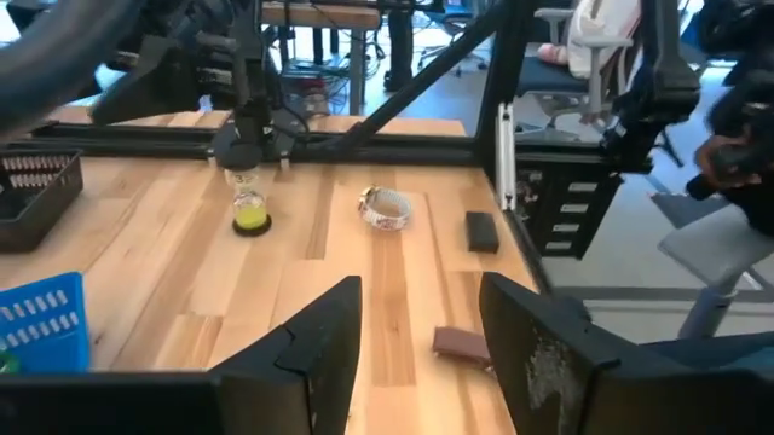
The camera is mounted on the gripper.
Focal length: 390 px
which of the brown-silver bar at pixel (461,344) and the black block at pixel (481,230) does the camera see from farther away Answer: My answer is the black block.
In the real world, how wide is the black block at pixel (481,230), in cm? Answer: 3.7 centimetres, roughly.
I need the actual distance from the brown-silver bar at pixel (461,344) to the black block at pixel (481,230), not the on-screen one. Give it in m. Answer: Approximately 0.177 metres.
